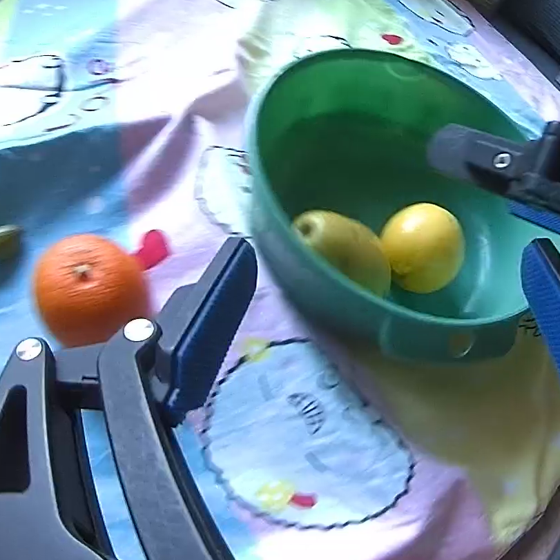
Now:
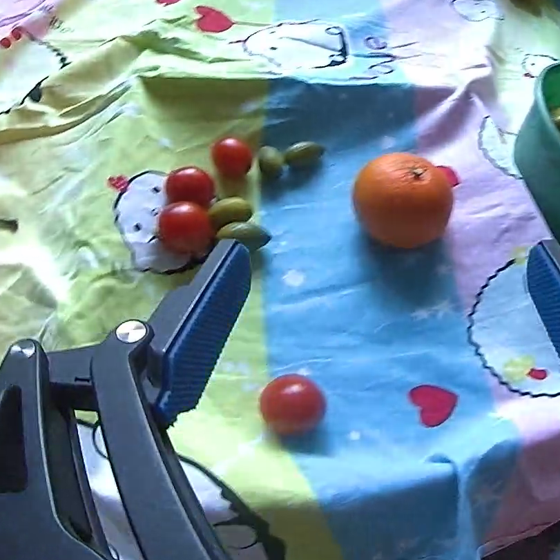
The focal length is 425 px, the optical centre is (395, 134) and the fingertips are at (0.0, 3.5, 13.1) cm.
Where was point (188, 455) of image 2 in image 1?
out of view
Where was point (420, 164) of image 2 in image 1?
[90, 255]
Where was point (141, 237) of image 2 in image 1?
out of view
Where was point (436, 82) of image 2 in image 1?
[147, 113]
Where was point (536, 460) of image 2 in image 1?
out of view
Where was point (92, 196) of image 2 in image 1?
out of view
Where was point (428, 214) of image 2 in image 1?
[105, 320]
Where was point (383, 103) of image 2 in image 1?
[83, 156]
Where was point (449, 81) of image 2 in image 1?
[167, 106]
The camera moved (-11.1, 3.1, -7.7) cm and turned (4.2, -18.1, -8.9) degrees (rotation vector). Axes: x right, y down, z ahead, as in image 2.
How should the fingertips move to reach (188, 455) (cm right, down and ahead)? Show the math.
Same point in image 1: out of view, so can't triangulate
Depth by eye ≈ 12.7 cm
Right of the camera ≈ -8.9 cm
Down from the camera ≈ 13.8 cm
Offset = (right, down, depth) − fingertips = (-8.9, 13.8, 12.7) − (0.0, 3.5, 13.1) = (-8.9, 10.3, -0.4) cm
Between the fingers? no
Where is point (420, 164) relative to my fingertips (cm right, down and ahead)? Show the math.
Same point in image 1: (90, 255)
Lens distortion: too large to triangulate
Depth by eye ≈ 26.3 cm
Right of the camera = (x − centre x) × depth / focal length = (420 − 395) × 26.3 / 425 = 1.5 cm
Down from the camera = (y − centre y) × depth / focal length = (164 − 134) × 26.3 / 425 = 1.9 cm
Offset = (right, down, depth) − fingertips = (1.5, 1.9, 26.3) − (0.0, 3.5, 13.1) = (1.5, -1.6, 13.2) cm
Between the fingers? no
